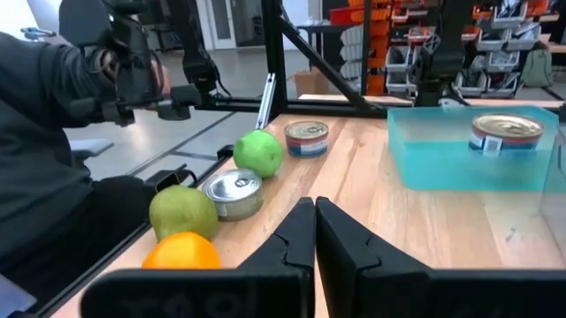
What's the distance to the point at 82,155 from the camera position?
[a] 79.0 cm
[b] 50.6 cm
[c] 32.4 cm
a

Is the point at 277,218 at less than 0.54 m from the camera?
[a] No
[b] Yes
b

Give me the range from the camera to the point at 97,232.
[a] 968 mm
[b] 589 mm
b

